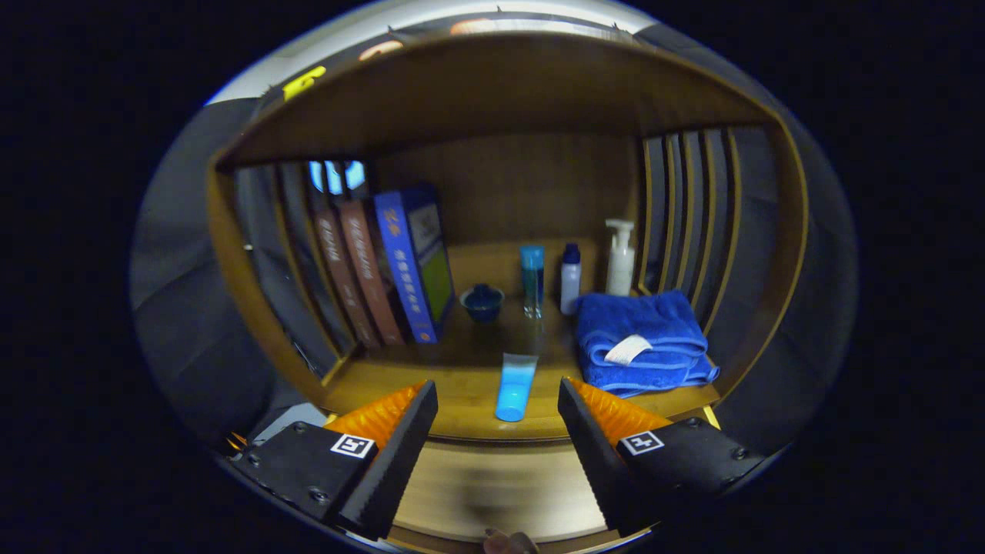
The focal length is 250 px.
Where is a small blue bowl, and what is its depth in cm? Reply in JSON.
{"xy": [480, 298], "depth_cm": 42.7}
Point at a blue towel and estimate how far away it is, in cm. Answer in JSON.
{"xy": [672, 366], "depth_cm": 22.8}
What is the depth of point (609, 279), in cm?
40.9
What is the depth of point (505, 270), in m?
0.496
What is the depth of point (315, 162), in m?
0.285
